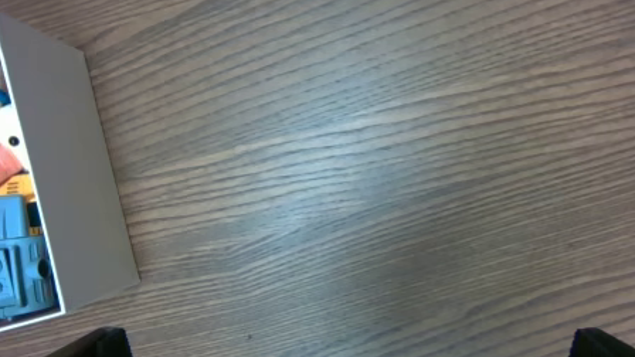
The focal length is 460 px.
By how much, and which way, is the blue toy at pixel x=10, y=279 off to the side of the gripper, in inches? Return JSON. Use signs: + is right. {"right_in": -8.4}
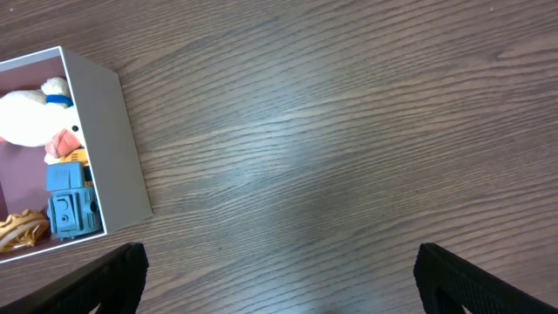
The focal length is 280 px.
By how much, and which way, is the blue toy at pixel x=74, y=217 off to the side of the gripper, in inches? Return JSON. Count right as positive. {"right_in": -8.4}
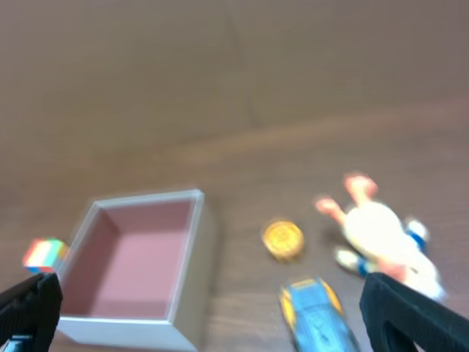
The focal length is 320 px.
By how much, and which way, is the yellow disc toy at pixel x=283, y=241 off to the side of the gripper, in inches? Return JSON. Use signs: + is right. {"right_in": 4.1}
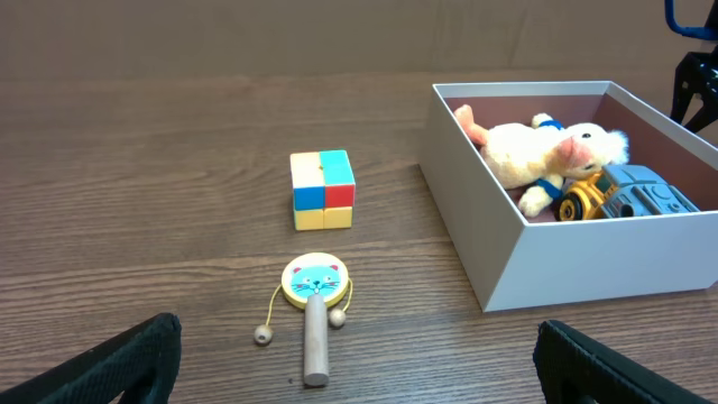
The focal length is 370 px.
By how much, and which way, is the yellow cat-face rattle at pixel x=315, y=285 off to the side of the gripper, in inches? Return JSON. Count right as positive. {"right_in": -1.2}
